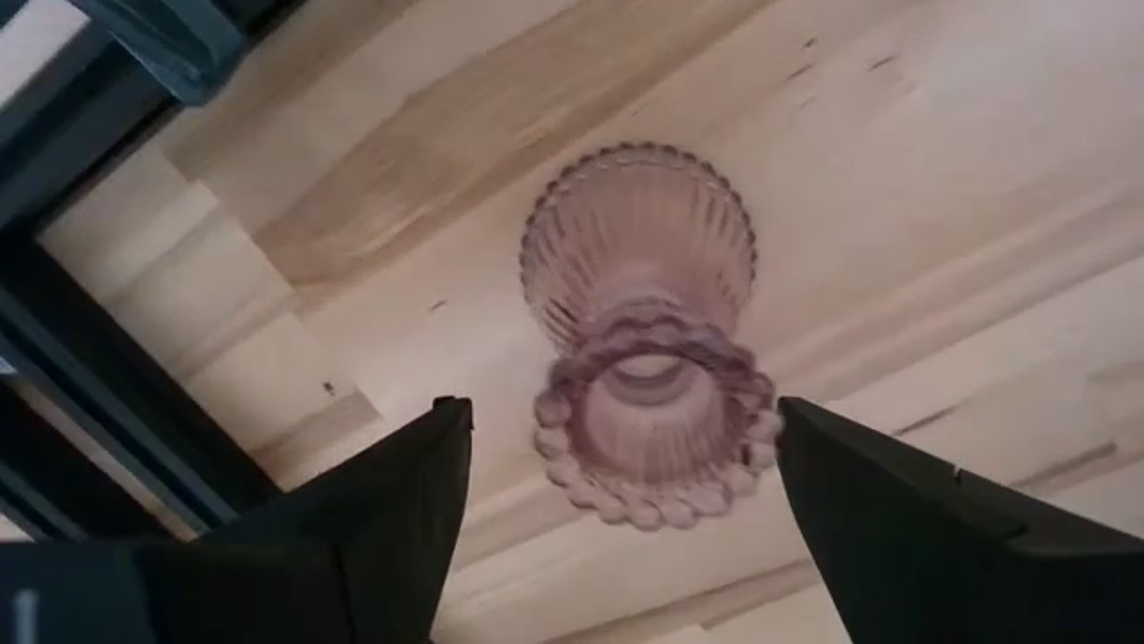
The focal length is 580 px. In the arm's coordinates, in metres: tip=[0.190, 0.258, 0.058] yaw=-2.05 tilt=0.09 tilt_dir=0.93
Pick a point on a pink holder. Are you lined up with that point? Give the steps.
Pink holder: pixel (656, 419)
Going straight down, the gripper lands at: (630, 397)
Gap right in the picture ≈ 0.006 m
Gap up in the picture ≈ -0.005 m
Picture right, in the arm's axes = (cos(yaw), sin(yaw)) = (cos(-2.05), sin(-2.05)) = (-0.461, -0.887)
Picture up, in the arm's axes = (-sin(yaw), cos(yaw)) = (0.887, -0.461)
Move = gap right × picture right + gap up × picture up = 0.006 × (-0.461, -0.887) + (-0.005) × (0.887, -0.461) = (-0.007, -0.003) m
Goal = tip + move = (0.190, 0.258) + (-0.007, -0.003) = (0.183, 0.255) m
Distance to move = √((-0.007)² + (-0.003)²) = 0.008 m
Lined up (within 0.02 m)? 0.008 < 0.02, so yes
